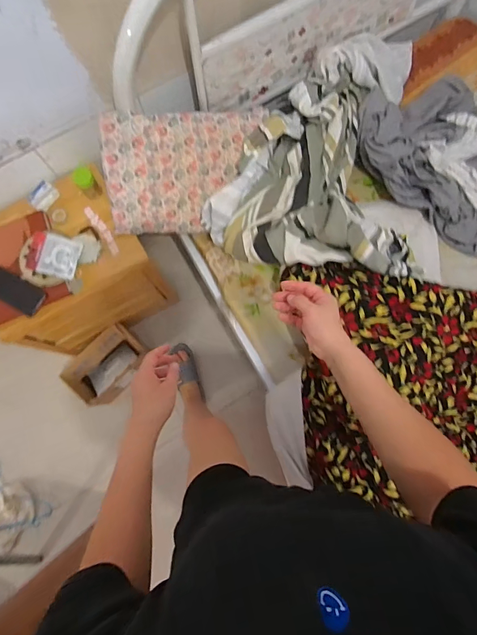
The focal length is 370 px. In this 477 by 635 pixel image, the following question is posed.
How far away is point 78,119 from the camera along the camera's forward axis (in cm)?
101.1

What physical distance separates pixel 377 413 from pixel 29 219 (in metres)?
1.033

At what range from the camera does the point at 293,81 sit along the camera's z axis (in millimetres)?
1180

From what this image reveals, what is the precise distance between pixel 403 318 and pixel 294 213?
40.7 centimetres

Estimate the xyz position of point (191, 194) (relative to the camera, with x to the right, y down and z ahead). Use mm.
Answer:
(-130, -342, 1040)

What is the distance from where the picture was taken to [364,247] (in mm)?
945

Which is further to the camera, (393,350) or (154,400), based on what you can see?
(393,350)

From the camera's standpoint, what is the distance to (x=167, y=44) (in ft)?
3.047

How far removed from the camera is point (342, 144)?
1093 millimetres

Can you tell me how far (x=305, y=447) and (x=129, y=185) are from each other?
851mm

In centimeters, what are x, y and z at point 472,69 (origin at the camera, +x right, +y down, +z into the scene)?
(81.9, -86.9, 130.7)

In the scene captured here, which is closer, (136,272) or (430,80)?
(136,272)

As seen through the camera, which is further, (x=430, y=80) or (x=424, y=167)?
(x=430, y=80)

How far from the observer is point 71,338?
4.284ft

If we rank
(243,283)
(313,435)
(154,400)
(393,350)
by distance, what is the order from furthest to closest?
(243,283)
(313,435)
(393,350)
(154,400)

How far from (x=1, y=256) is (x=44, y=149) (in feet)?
1.054

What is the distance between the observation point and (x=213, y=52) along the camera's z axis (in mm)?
922

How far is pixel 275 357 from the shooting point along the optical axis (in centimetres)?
109.0

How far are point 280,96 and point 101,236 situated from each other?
74.6 centimetres

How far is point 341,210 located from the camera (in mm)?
963

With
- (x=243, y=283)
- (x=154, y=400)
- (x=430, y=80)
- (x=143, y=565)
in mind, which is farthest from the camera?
(x=430, y=80)

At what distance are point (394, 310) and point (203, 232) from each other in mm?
590

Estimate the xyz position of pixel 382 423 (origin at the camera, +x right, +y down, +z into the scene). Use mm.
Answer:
(182, 134, 472)
